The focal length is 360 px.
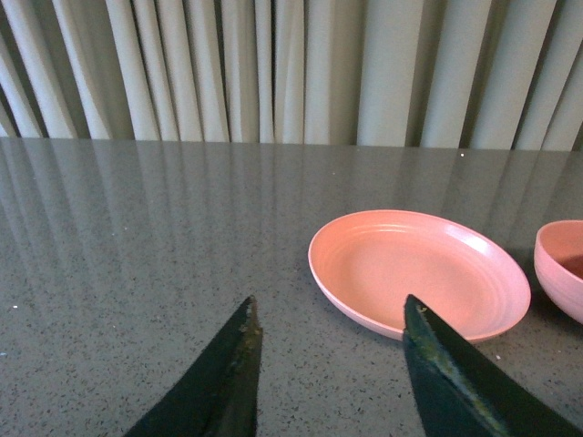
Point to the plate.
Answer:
[364,310]

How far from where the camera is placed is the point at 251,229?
444 millimetres

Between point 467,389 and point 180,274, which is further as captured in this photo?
point 180,274

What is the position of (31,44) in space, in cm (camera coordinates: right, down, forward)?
(-47.1, -32.6, 65.3)

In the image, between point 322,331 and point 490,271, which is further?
point 490,271

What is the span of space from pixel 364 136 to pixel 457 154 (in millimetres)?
185

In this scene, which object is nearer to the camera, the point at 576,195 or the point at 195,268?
the point at 195,268

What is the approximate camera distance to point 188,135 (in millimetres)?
740

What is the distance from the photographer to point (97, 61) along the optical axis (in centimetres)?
69.4

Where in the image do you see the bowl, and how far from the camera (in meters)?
(557,274), 0.286 meters

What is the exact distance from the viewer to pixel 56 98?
2.336ft

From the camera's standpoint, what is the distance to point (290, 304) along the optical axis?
1.077 feet

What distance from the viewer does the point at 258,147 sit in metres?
0.72

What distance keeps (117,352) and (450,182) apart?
52.8 cm

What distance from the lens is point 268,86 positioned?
68.0 centimetres

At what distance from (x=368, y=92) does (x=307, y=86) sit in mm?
118

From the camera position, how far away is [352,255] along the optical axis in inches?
15.15

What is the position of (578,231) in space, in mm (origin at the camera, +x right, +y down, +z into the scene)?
(285, 8, 356)

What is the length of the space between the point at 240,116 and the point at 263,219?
0.32m
